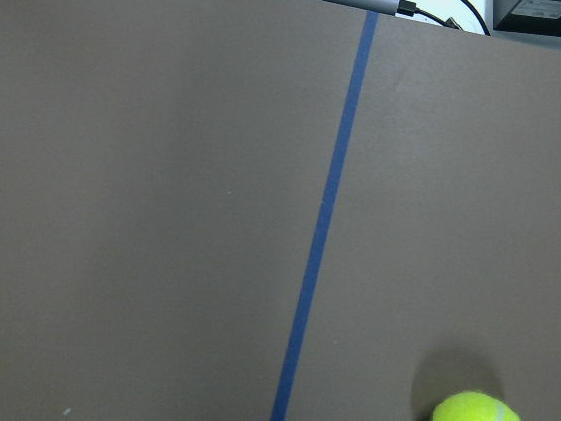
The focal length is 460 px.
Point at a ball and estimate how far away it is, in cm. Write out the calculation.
Pixel: (464, 406)
Edges: (437, 406), (507, 406)
Apparent span = 507 - 437 = 70 px
True span ≈ 4.4 cm
Depth = focal length * true span / apparent span = 460 * 4.4 / 70 = 28.9 cm
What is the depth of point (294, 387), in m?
0.332
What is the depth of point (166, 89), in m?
0.366
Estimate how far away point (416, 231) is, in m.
0.356
